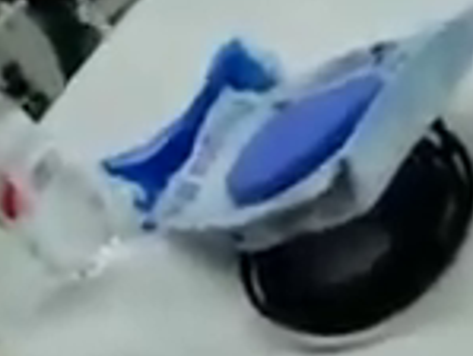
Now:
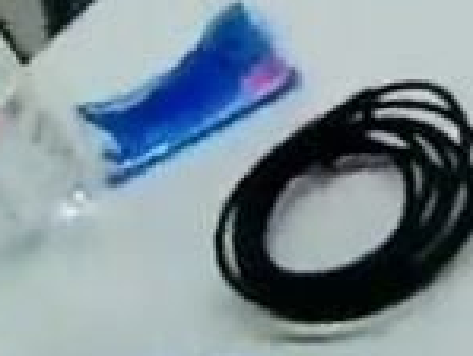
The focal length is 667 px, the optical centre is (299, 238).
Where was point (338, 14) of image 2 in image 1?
[335, 26]
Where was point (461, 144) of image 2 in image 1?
[443, 147]
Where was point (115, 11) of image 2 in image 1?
[121, 50]
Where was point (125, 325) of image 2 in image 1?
out of view
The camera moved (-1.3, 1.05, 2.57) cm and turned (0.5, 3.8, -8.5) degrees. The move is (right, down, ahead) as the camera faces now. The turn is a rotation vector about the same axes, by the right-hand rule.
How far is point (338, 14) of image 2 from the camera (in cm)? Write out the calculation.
In image 1: (335, 26)
Lens distortion: too large to triangulate
Depth by eye ≈ 45.2 cm
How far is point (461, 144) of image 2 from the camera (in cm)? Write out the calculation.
In image 1: (443, 147)
Lens distortion: too large to triangulate
Depth by eye ≈ 24.7 cm
